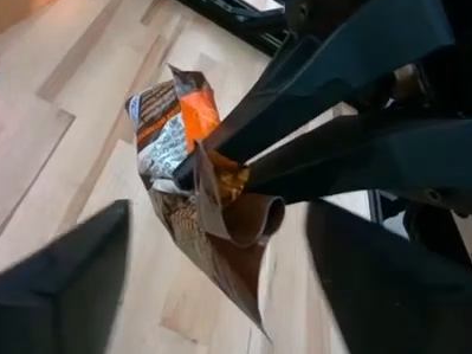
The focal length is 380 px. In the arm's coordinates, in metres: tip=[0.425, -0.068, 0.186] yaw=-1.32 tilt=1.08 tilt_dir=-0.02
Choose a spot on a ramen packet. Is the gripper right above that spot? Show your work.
Ramen packet: pixel (221, 220)
Spot straight below the gripper: (219, 213)
Gap right in the picture: about -0.005 m
Gap up in the picture: about -0.007 m
Picture right, in the arm's axes = (cos(yaw), sin(yaw)) = (cos(-1.32), sin(-1.32)) = (0.248, -0.969)
Picture up, in the arm's axes = (-sin(yaw), cos(yaw)) = (0.969, 0.248)
Move = gap right * picture right + gap up * picture up = -0.005 * (0.248, -0.969) + (-0.007) * (0.969, 0.248) = (-0.008, 0.003) m
Goal = tip + move = (0.425, -0.068) + (-0.008, 0.003) = (0.417, -0.065) m
Distance to move = sqrt((-0.008)^2 + 0.003^2) = 0.009 m
Lined up (within 0.02 m)? 0.009 < 0.02, so yes
